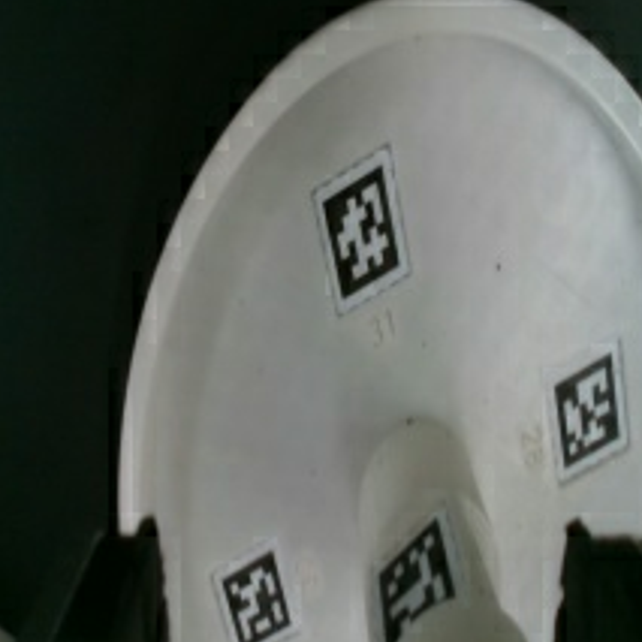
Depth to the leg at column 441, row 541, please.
~0.134 m.
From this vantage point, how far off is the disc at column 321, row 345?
~0.163 m.
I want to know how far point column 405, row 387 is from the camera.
~0.166 m.
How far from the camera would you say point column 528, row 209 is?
~0.154 m.
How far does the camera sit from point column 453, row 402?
~0.168 m.
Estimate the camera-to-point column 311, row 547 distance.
~0.178 m.
